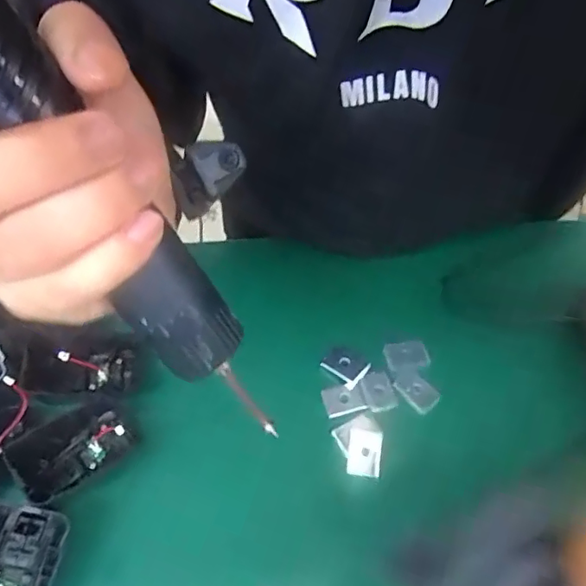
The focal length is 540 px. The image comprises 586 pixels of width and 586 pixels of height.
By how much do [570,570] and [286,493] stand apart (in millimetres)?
212

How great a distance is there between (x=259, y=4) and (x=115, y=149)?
0.418ft

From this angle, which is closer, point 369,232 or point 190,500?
point 190,500

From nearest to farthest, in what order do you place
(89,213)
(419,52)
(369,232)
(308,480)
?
(89,213) → (419,52) → (308,480) → (369,232)

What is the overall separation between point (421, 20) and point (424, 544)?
0.287 metres

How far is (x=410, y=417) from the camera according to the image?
361mm

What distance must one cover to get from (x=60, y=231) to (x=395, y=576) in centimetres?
27.7

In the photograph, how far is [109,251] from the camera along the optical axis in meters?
0.172

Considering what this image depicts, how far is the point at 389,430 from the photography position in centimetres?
36.0

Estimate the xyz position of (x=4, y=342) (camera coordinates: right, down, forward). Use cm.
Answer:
(-18.5, 3.2, 34.3)

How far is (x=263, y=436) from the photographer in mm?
373

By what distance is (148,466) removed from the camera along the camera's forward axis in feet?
1.134

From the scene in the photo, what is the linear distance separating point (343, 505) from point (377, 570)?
0.140ft

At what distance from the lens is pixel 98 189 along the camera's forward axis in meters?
0.164

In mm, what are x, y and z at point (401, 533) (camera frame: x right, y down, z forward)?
(67, 148, 330)

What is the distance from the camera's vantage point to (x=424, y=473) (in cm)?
34.2

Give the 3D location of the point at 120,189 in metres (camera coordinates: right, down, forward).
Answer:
(-0.054, -0.032, 0.168)

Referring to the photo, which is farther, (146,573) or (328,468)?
(328,468)

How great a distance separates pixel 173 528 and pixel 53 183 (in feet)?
0.841

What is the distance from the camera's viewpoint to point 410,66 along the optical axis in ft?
0.885

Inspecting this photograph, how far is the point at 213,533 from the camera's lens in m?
0.344

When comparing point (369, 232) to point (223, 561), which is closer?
point (223, 561)

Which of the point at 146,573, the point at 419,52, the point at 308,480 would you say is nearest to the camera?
the point at 419,52
